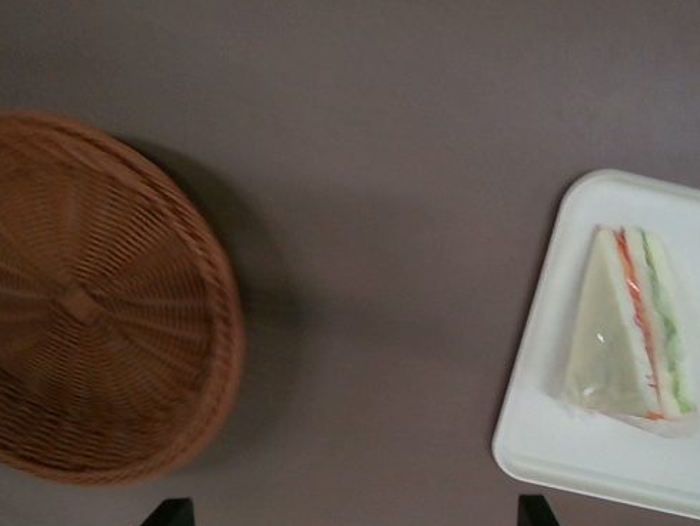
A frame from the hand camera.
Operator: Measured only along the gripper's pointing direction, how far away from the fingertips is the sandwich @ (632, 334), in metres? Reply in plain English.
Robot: The axial distance from the jaws to the sandwich @ (632, 334) is 0.261 m.
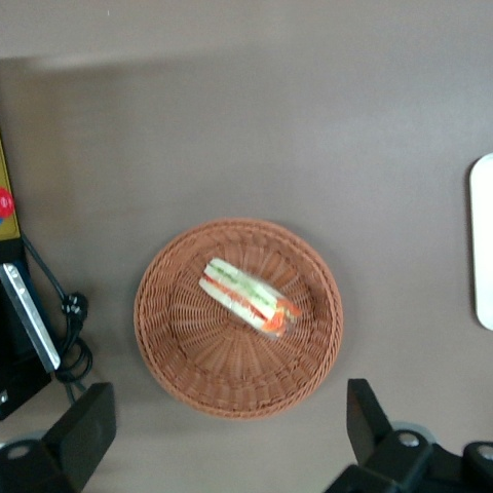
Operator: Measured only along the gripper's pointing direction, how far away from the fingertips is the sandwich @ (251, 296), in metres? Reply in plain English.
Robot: The axial distance from the jaws to the sandwich @ (251, 296) is 0.333 m.
